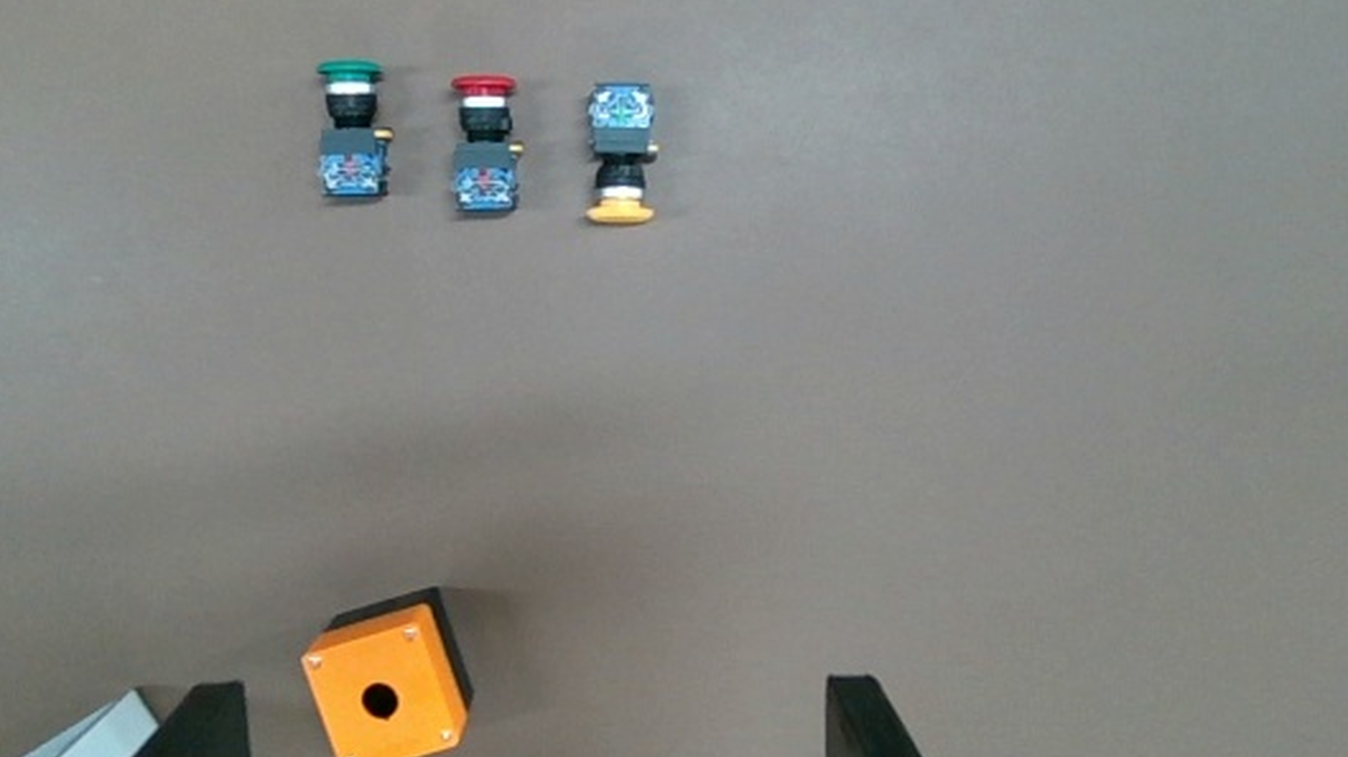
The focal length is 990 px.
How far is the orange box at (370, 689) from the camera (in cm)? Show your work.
True size ≈ 8.6 cm
Opposite edges: (318, 707), (461, 660)
Apparent size = √((461 − 318)² + (707 − 660)²) = 151 px
Distance = focal length × true size ÷ apparent size = 990 × 8.6 ÷ 151 = 56.4 cm
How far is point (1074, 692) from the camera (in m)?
0.622
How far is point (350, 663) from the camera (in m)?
0.572
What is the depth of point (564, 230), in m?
0.603
